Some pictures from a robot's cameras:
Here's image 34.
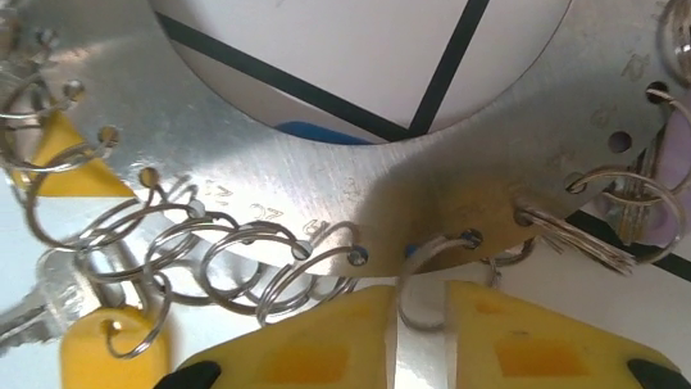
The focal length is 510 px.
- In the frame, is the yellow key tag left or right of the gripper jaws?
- Left
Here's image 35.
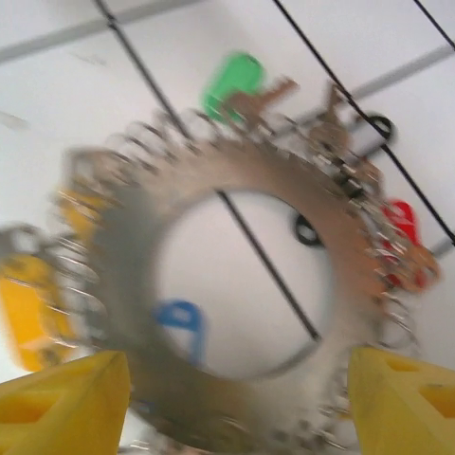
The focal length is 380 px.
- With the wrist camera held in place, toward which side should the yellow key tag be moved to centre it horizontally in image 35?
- Right
